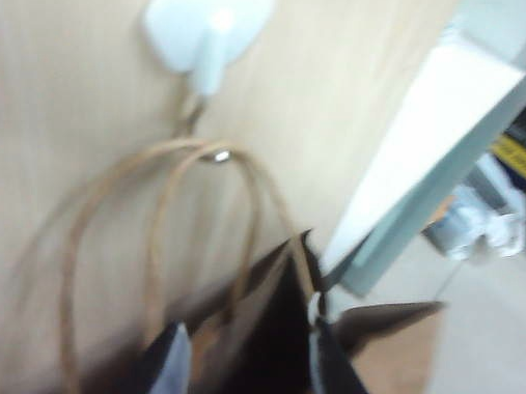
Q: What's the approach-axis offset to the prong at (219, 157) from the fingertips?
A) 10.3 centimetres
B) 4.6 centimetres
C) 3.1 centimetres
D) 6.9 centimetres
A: B
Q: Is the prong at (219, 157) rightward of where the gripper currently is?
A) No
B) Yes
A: A
